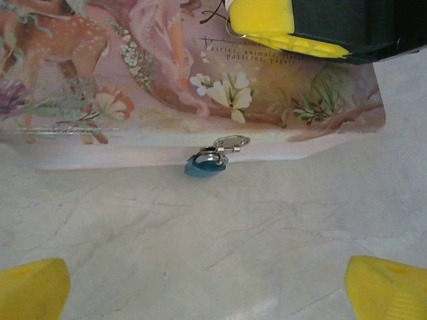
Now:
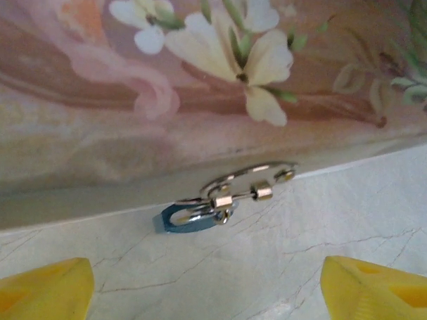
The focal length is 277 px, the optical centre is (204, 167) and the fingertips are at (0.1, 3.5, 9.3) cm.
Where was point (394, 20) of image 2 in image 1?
[303, 84]
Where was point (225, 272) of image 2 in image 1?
[219, 206]
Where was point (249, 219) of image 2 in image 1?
[236, 179]
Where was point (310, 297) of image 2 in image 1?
[267, 229]
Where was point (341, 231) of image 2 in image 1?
[292, 195]
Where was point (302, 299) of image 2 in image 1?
[262, 229]
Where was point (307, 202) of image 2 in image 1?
[272, 175]
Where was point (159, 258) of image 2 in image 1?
[184, 192]
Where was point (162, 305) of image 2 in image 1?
[182, 217]
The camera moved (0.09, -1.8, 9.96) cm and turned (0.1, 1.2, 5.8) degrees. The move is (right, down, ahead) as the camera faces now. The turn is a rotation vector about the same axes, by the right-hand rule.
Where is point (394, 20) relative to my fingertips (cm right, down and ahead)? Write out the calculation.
Match in image 1: (303, 84)
Lens distortion: small
Corrected for the turn = (303, 84) rotated by (-0.1, -1.2, -5.8) degrees = (288, 76)
Disparity in x = 288 - 394 = -106 px
Pixels from centre = 288 - 204 = 84 px
Depth = (focal length · move right - pixels from centre · move ahead) / disparity = (277 · 0.09 - 84 · 9.96) / (-106) = (24.93 - 836.64) / (-106) = -811.71 / (-106) = 7.7 cm
Right of the camera = (x - centre x) · depth / focal length = (394 - 204) · 7.7 / 277 = 5.3 cm
Down from the camera = (y - centre y) · depth / focal length = (20 - 167) · 7.7 / 277 = -4.1 cm
Offset = (right, down, depth) - fingertips = (5.3, -4.1, 7.7) - (0.1, 3.5, 9.3) = (5.2, -7.6, -1.6) cm
Between the fingers? no
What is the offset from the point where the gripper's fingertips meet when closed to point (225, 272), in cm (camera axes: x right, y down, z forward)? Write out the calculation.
Match in image 1: (219, 206)
Lens distortion: small
Corrected for the turn = (219, 206) rotated by (-0.1, -1.2, -5.8) degrees = (217, 205)
Disparity in y = 205 - 272 = -67 px
Pixels from centre = 205 - 167 = 38 px
Depth = (focal length · move down - pixels from centre · move ahead) / disparity = (277 · (-1.8) - 38 · 9.96) / (-67) = (-498.6 - 378.48) / (-67) = -877.08 / (-67) = 13.1 cm
Right of the camera = (x - centre x) · depth / focal length = (225 - 204) · 13.1 / 277 = 1.0 cm
Down from the camera = (y - centre y) · depth / focal length = (272 - 167) · 13.1 / 277 = 5.0 cm
Offset = (right, down, depth) - fingertips = (1.0, 5.0, 13.1) - (0.1, 3.5, 9.3) = (0.9, 1.5, 3.8) cm
Between the fingers? no
